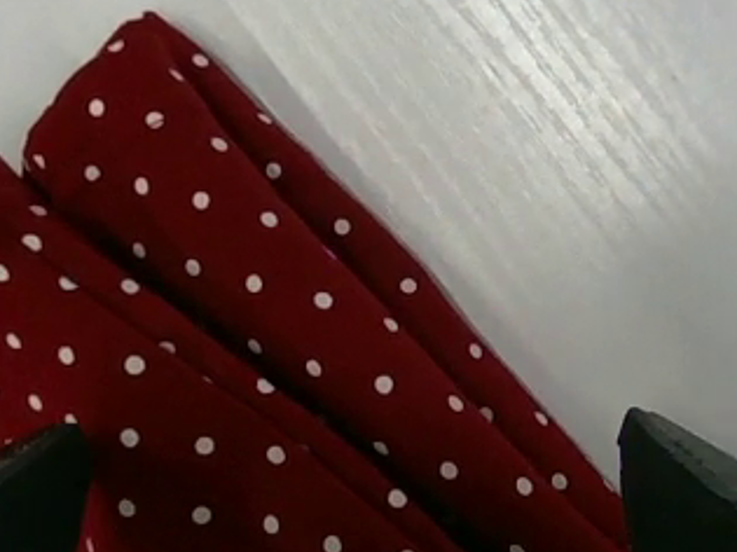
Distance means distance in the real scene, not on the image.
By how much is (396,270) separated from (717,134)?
0.205 ft

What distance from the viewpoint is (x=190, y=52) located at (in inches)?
7.36

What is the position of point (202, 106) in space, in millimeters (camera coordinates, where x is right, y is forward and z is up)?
(-31, 177, 32)

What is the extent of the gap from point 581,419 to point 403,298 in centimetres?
4.1

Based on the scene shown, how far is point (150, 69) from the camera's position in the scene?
177mm

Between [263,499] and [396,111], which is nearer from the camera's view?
[263,499]

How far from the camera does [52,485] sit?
0.13 metres

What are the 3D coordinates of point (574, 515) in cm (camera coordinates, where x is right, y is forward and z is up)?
(3.6, 15.7, -4.1)

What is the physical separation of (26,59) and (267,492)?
0.393 feet

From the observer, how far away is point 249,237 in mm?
169

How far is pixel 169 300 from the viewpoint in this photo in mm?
169

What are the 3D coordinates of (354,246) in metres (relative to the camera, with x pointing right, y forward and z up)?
(-0.003, 0.178, 0.005)

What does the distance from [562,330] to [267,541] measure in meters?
0.07

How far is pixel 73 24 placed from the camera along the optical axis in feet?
0.69

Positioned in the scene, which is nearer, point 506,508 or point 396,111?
point 506,508

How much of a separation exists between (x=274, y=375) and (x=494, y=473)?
42 mm

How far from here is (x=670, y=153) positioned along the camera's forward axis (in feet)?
0.54

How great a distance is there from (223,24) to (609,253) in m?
0.09

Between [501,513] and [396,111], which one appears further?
[396,111]

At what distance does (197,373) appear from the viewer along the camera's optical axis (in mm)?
158

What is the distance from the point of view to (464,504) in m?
0.16
